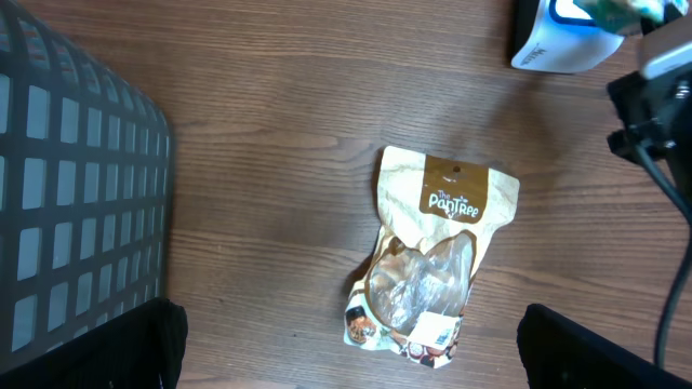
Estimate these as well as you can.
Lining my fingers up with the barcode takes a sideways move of 10.4 cm to the right.
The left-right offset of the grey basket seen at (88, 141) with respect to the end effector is 16.7 cm to the left.
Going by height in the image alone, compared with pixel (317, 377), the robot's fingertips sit higher.
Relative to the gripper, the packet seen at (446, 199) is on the right.
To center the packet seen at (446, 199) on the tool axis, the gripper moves 9.8 cm to the right and 8.7 cm down.
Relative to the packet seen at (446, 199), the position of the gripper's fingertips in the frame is lower.
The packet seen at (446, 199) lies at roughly 35.3 cm from the camera.
